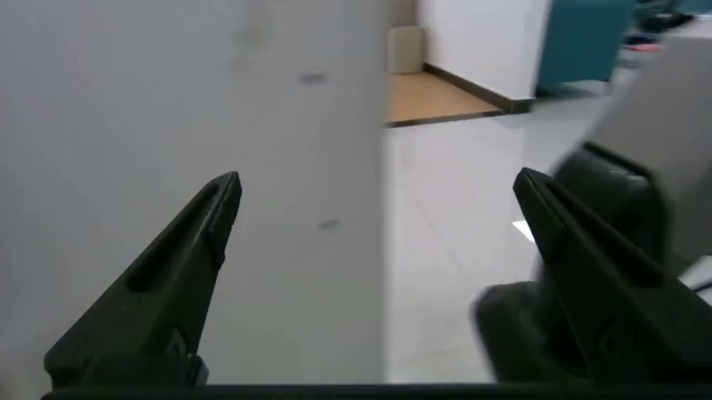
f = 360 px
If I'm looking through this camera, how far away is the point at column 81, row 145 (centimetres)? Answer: 30.8 centimetres
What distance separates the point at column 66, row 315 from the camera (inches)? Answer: 14.4 inches
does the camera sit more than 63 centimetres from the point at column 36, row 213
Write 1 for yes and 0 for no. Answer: 0
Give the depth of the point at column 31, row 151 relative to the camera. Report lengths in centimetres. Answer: 29.8 centimetres
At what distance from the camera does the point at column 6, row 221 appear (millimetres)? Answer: 313 millimetres
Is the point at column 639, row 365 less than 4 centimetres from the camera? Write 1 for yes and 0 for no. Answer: 0
